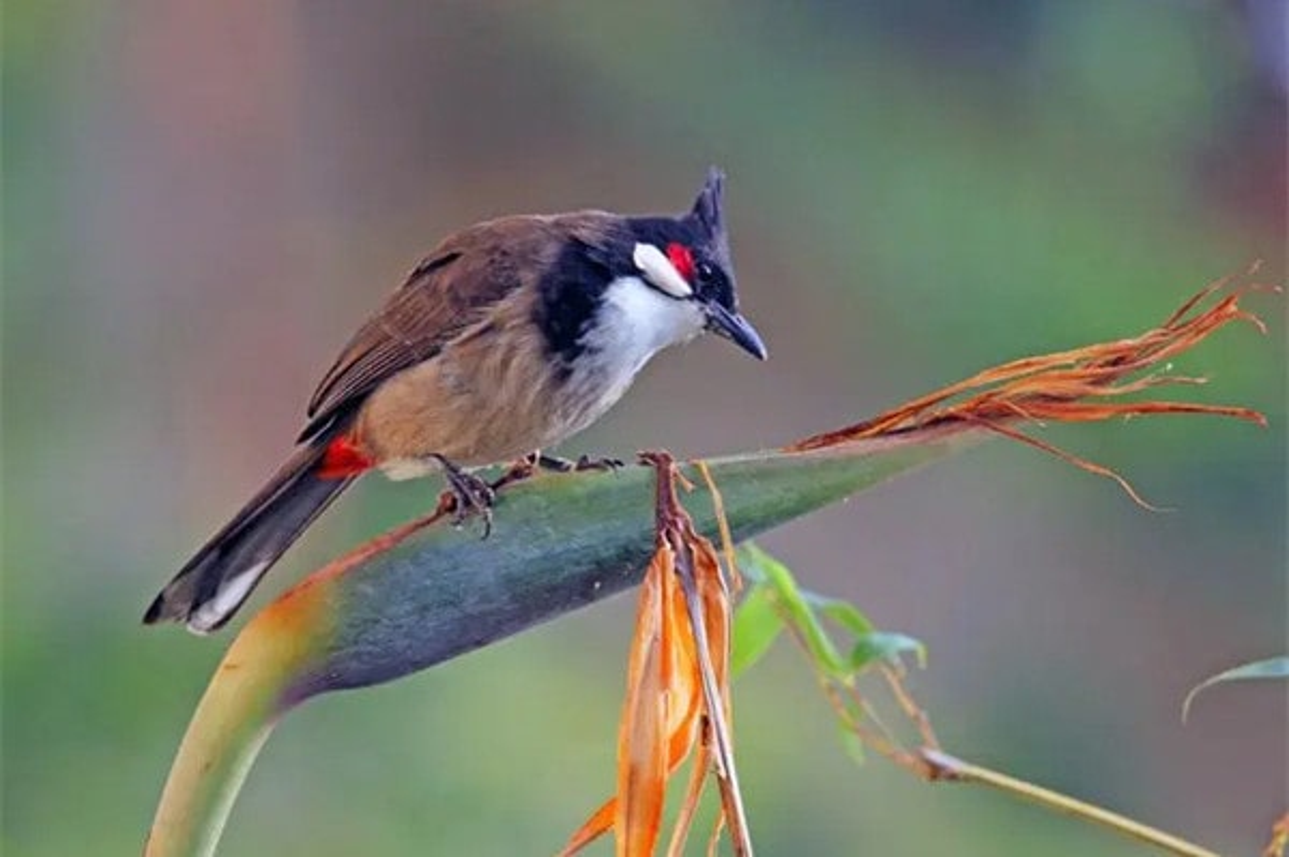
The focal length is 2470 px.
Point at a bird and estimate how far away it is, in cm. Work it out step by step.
Position in the image: (480, 370)
Opposite edges: (145, 615), (720, 215)
Size in the image = sqrt((720 - 145)^2 + (615 - 215)^2) = 700 px
True size ≈ 18.2 cm
Depth = focal length * true size / size in the image = 2470 * 18.2 / 700 = 64.2 cm
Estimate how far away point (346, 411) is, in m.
0.646
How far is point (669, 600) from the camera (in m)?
0.429
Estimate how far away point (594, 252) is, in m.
0.646
